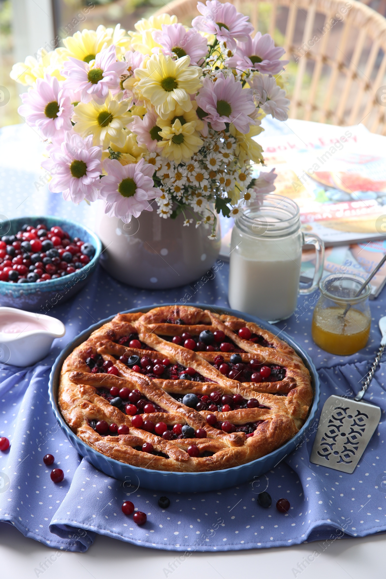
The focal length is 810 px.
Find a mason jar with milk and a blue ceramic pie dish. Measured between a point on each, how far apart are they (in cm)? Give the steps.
Mason jar with milk: pixel (269, 258), depth ≈ 93.7 cm
Blue ceramic pie dish: pixel (183, 477), depth ≈ 74.4 cm
Gap in the image plane ≈ 22.9 cm
Depth gap = 93.7 − 74.4 = 19.3 cm
Straight-line distance = √(gap in the image plane² + depth gap²) = √(22.9² + 19.3²) = 29.9 cm
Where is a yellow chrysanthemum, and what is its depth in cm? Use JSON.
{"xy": [168, 83], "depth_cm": 77.7}
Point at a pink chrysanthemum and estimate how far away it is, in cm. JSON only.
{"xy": [74, 168], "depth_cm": 78.6}
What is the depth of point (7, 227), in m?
1.026
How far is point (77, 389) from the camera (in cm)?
82.3
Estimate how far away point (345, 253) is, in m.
1.070
